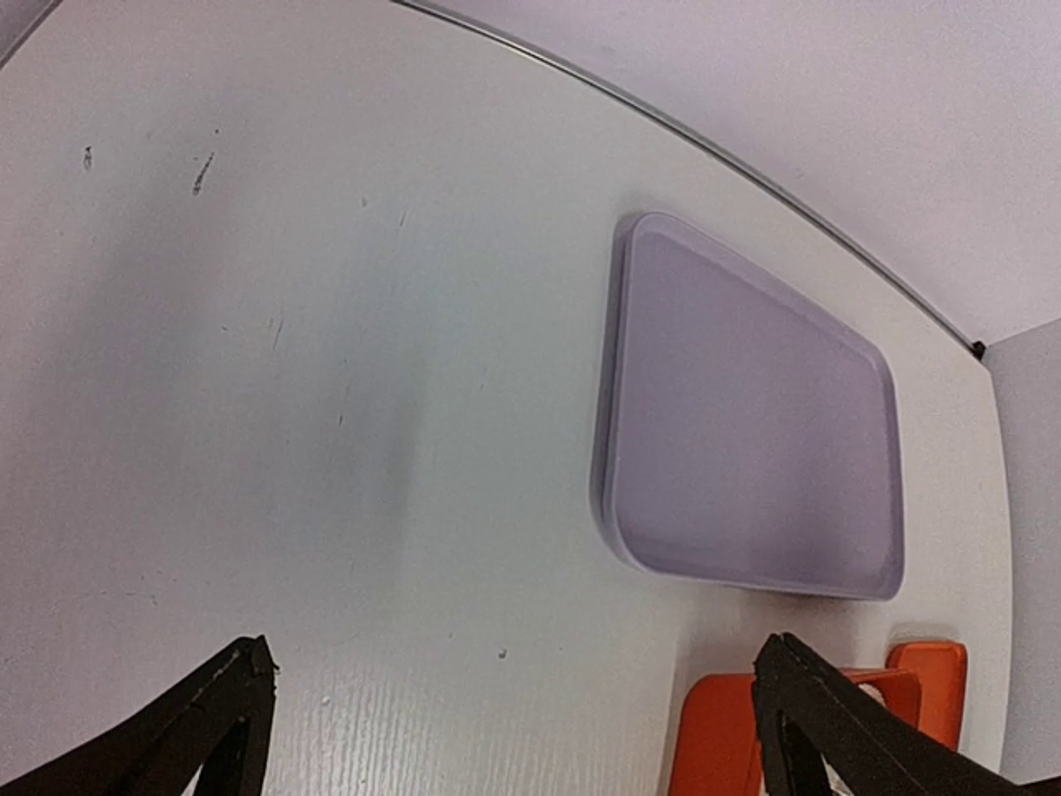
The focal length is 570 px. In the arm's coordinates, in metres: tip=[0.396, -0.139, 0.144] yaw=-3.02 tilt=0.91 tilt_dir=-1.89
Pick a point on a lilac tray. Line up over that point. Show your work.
Lilac tray: at (753, 473)
Where the gripper would land: (351, 625)
Gap right in the picture ≈ 0.234 m
Gap up in the picture ≈ 0.081 m
Picture right, in the arm's axes = (cos(yaw), sin(yaw)) = (cos(-3.02), sin(-3.02)) = (-0.993, -0.121)
Picture up, in the arm's axes = (-sin(yaw), cos(yaw)) = (0.121, -0.993)
Move = gap right × picture right + gap up × picture up = 0.234 × (-0.993, -0.121) + 0.081 × (0.121, -0.993) = (-0.223, -0.109) m
New position = tip + move = (0.396, -0.139) + (-0.223, -0.109) = (0.173, -0.248) m
Distance to move = √((-0.223)² + (-0.109)²) = 0.248 m
Already lined up (within 0.02 m)? 0.248 ≥ 0.02, so no
